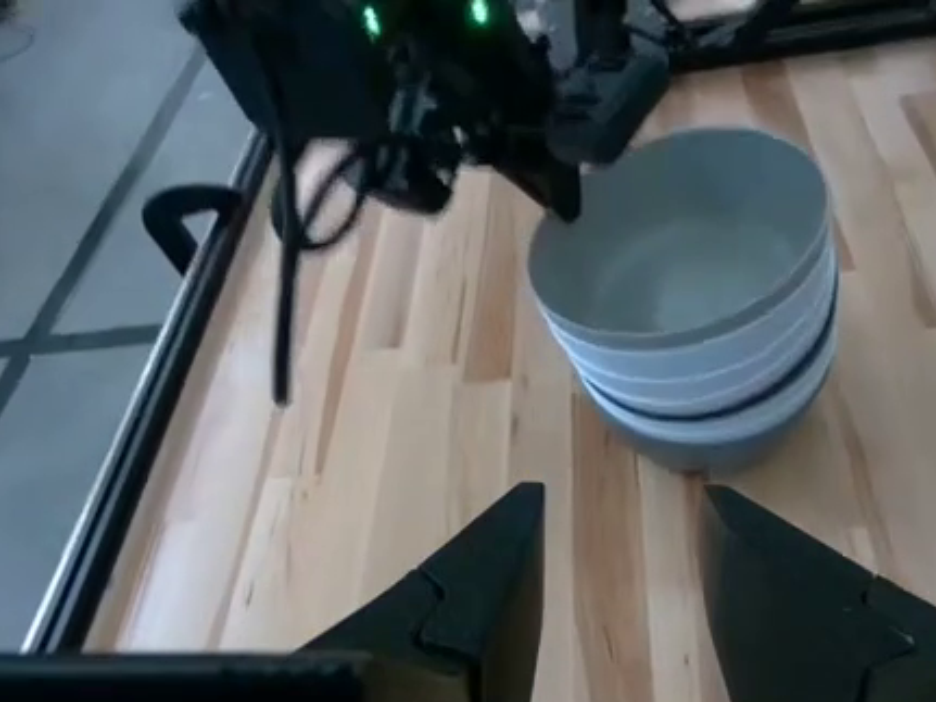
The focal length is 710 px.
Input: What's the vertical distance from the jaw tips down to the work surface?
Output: approximately 30.3 cm
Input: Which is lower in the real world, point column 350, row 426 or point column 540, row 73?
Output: point column 350, row 426
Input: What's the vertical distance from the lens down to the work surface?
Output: approximately 40.3 cm
